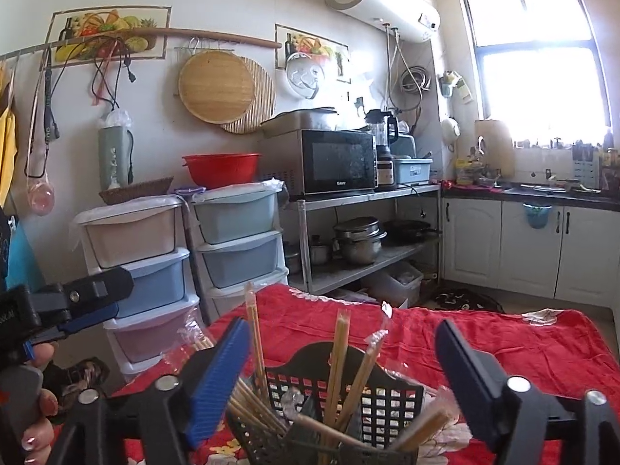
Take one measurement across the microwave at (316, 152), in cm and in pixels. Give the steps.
Actual span ≈ 26.0 cm
Opposite edges: (314, 130), (320, 194)
Span in the image = √((320 − 314)² + (194 − 130)²) = 64 px
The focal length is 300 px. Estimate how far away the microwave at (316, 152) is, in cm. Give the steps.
Distance = focal length × actual span ÷ span in the image = 300 × 26.0 ÷ 64 = 121.9 cm
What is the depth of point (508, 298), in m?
1.77
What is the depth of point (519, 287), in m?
1.70
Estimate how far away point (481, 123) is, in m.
2.05
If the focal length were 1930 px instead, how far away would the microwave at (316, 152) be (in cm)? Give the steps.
Distance = focal length × actual span ÷ span in the image = 1930 × 26.0 ÷ 64 = 784.1 cm
